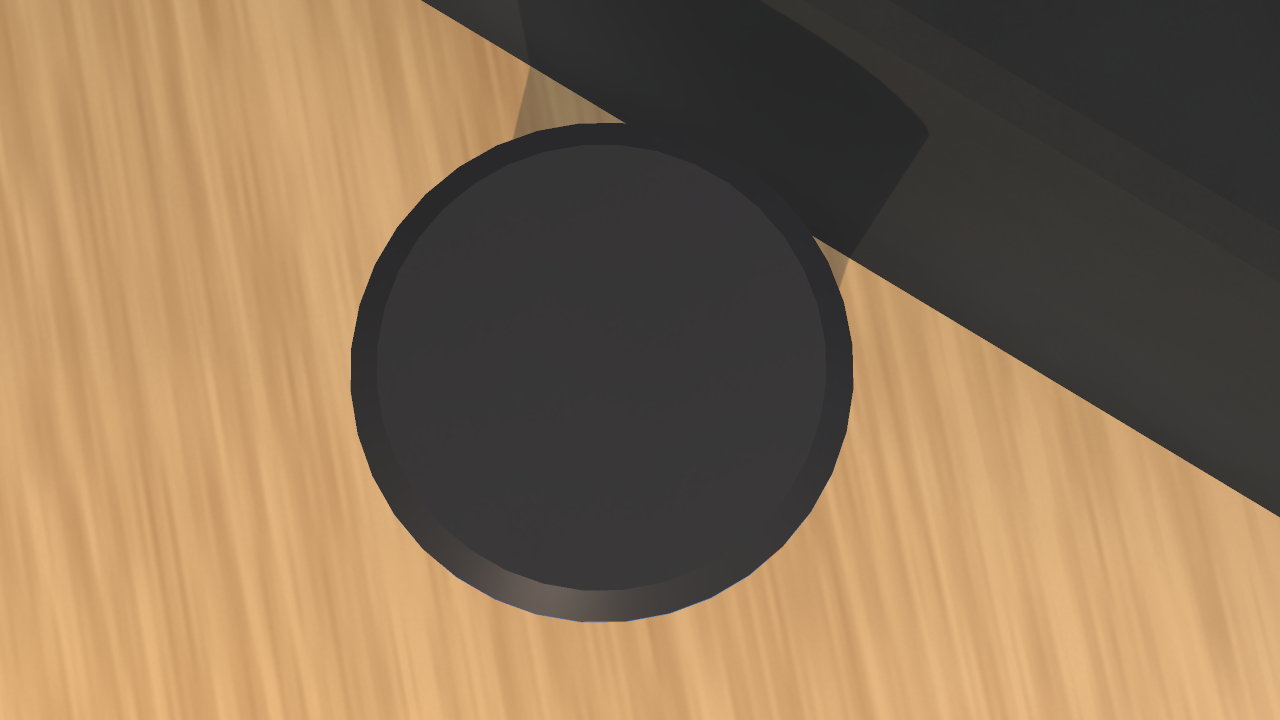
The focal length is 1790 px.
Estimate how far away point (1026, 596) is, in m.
0.348
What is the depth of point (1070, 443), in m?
0.352
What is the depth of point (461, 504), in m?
0.228
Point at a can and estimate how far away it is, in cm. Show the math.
Pixel: (602, 372)
Opposite edges: (351, 372), (852, 372)
Size in pixels = 852 - 351 = 501 px
Physical size ~ 6.5 cm
Distance from the camera = focal length * physical size / size in pixels = 1790 * 6.5 / 501 = 23.2 cm
